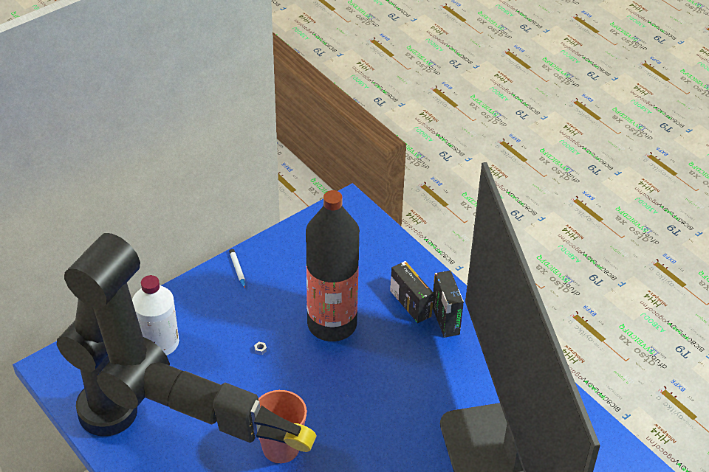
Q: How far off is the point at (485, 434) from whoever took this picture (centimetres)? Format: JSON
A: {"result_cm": 208}
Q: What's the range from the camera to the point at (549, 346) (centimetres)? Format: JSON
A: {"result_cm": 170}
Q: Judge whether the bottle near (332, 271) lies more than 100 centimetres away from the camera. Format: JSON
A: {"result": true}
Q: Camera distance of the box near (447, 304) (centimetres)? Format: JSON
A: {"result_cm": 217}
